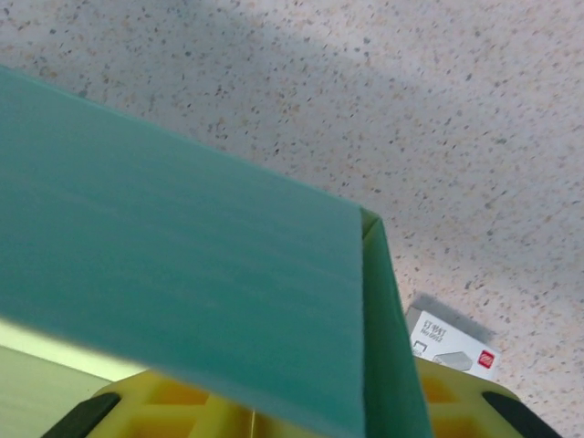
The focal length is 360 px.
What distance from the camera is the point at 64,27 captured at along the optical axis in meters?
0.200

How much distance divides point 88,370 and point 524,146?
287 mm

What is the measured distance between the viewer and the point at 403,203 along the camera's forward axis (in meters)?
0.218

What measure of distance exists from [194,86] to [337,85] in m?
0.085

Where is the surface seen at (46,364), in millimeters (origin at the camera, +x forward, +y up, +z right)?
(169, -68, -118)

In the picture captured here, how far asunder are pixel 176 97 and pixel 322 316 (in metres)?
0.181

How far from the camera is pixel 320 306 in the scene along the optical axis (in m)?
0.067

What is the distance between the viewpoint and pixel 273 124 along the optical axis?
211mm

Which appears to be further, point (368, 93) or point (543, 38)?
point (543, 38)

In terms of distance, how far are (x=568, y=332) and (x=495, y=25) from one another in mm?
208

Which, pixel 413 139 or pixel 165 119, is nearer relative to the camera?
pixel 165 119

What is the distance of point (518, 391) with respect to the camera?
0.218 metres

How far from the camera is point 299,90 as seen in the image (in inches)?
8.49

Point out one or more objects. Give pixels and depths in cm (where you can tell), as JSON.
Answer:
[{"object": "box", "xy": [182, 255]}, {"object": "small white printed tag", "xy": [452, 342], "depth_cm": 19.8}]

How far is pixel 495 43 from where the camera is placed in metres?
0.238

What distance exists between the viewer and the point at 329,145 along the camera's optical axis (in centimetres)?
21.5

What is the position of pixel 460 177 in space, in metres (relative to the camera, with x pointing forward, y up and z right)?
(0.225, 0.029, 0.106)
